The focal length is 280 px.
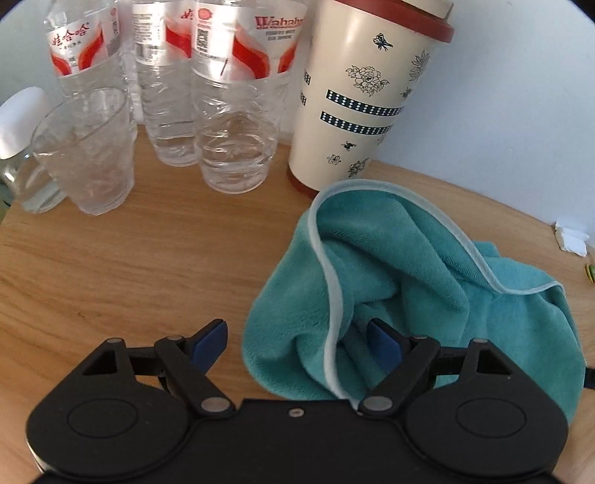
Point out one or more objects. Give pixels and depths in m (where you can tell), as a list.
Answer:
- teal towel [405, 283]
- wooden table [130, 261]: 0.172 m
- cup [364, 101]: 0.148 m

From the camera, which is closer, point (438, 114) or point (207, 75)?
point (207, 75)

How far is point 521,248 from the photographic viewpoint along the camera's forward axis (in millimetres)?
260

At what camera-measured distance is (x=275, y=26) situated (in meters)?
0.116

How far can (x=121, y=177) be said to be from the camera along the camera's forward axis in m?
0.194

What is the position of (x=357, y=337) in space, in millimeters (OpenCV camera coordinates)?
(41, 50, 171)

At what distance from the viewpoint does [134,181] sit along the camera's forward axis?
0.664ft

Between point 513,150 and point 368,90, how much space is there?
22.7cm

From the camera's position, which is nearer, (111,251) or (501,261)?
(111,251)

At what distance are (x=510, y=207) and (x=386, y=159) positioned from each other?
0.202m

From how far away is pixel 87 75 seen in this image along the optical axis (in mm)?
130

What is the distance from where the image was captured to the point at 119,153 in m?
0.178

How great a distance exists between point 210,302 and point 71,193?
0.150m

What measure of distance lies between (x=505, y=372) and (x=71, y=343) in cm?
22.9

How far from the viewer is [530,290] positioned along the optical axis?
0.671 feet

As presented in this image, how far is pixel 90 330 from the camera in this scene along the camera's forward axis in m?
0.143

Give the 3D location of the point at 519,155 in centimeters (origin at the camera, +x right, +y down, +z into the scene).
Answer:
(26.5, -12.1, 23.2)

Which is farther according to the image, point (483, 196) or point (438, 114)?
point (483, 196)
